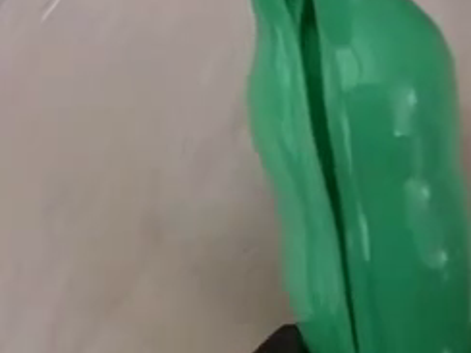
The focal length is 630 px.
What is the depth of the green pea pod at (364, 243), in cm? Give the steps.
Physical span ≈ 2.5 cm
Edges: (284, 256), (469, 228)
Apparent span = √((469 - 284)² + (256 - 228)²) = 187 px
Depth = focal length × physical span / apparent span = 630 × 2.5 / 187 = 8.4 cm
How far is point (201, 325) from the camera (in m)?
0.109
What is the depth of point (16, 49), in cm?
10.3
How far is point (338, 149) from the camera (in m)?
0.077
